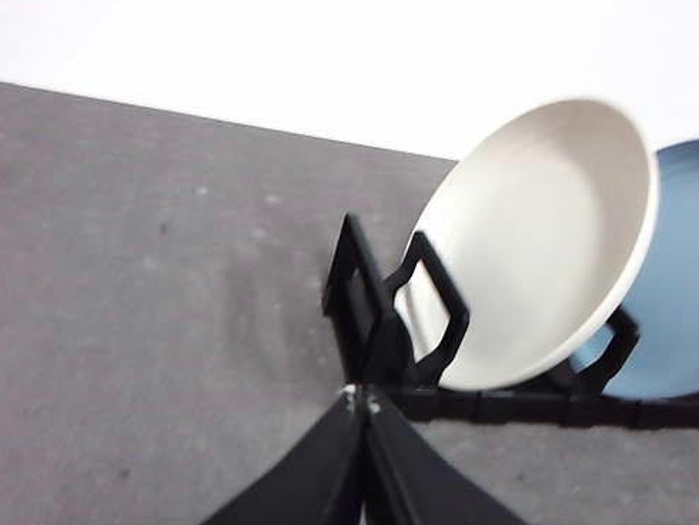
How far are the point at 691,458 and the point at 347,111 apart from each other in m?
0.529

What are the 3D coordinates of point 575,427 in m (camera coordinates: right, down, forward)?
(0.150, 0.110, 0.427)

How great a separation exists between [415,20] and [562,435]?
50.4 centimetres

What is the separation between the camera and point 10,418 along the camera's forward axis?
0.330 metres

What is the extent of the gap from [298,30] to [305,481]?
69.9cm

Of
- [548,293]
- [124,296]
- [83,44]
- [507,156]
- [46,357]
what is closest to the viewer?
[46,357]

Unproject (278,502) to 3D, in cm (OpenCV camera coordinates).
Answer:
(-0.9, 3.1, 8.4)

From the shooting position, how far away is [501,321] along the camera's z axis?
16.55 inches

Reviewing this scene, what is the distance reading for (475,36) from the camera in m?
0.755

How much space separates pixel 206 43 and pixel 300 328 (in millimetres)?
409

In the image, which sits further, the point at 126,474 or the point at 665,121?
the point at 665,121

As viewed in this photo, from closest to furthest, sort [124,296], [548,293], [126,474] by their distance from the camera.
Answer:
[126,474] < [548,293] < [124,296]

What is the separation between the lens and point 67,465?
31.4cm

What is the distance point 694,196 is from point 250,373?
0.339 meters

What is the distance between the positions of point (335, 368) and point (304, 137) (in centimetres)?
42.3

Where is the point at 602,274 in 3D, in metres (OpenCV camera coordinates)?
(0.142, 0.007, 0.363)

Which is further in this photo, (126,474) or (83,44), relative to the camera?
(83,44)

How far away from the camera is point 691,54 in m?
0.798

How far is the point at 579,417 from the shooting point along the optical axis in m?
0.423

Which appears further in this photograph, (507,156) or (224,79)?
(224,79)

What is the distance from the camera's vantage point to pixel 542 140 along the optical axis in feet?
1.513

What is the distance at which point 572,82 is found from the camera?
801 mm

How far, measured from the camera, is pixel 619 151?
0.392 metres
